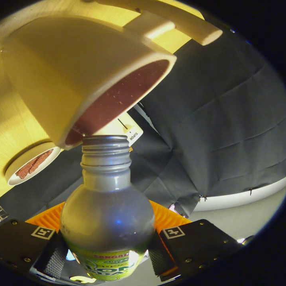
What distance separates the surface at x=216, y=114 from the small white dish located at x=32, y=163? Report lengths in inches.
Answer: 39.4 inches
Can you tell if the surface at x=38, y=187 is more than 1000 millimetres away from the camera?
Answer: no
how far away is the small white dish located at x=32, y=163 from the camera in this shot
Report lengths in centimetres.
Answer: 25.7 centimetres
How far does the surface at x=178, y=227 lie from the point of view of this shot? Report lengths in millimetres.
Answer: 70 millimetres
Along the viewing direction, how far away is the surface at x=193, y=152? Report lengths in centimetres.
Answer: 107.3 centimetres
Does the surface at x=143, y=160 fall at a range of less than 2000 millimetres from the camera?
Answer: yes
